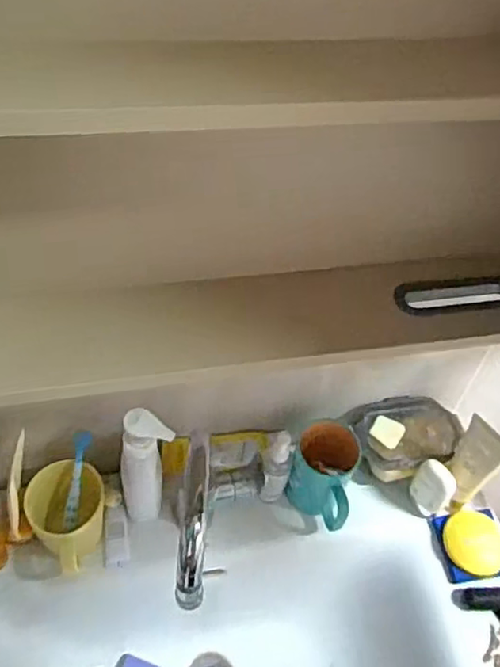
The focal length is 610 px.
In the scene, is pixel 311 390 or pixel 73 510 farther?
pixel 311 390

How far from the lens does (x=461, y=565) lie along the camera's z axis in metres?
0.811

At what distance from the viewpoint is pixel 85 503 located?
0.747 metres

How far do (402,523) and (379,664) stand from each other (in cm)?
16.6

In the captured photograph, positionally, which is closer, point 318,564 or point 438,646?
point 438,646

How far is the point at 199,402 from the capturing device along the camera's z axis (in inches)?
32.64

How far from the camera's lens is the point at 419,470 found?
0.821 metres

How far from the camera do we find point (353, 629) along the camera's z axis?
2.757 ft

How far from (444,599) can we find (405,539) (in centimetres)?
8.0

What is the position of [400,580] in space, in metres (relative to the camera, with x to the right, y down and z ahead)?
(0.193, 0.311, 0.819)

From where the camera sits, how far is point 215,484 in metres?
0.781

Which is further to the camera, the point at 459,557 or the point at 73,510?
the point at 459,557

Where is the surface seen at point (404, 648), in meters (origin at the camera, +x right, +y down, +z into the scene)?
(0.189, 0.379, 0.792)

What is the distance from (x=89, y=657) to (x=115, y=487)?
0.207 metres

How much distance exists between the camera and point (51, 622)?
2.564 feet

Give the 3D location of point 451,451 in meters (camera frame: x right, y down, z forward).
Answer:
(0.267, 0.154, 0.831)

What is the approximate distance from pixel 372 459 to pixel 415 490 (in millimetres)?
76

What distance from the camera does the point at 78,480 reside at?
0.740 meters

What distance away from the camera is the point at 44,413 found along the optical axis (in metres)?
0.776

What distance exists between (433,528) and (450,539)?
0.080 feet

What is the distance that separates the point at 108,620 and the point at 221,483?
0.237 meters
